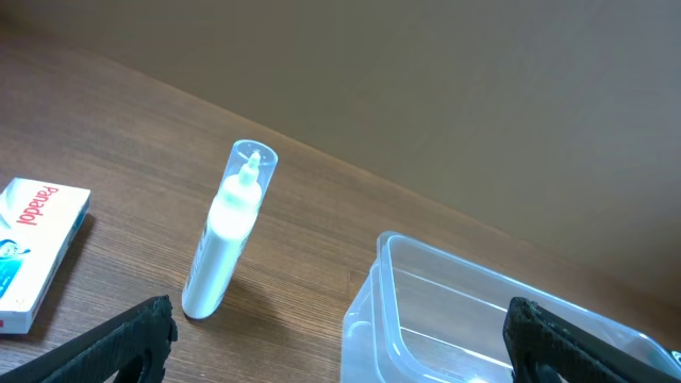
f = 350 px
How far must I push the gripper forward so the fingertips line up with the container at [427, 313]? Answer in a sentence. The container at [427, 313] is 16.2 centimeters ahead.
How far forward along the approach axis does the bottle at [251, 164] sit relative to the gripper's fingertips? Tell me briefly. Looks like 13.6 centimeters.
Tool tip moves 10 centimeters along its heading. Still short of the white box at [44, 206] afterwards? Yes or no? yes
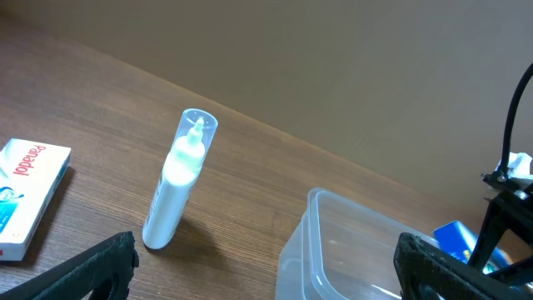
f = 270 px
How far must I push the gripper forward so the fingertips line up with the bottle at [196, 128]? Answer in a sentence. The bottle is 13.6 centimeters ahead.
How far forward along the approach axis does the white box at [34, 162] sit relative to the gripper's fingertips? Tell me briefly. Looks like 14.7 centimeters.
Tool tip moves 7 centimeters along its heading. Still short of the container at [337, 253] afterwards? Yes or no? yes
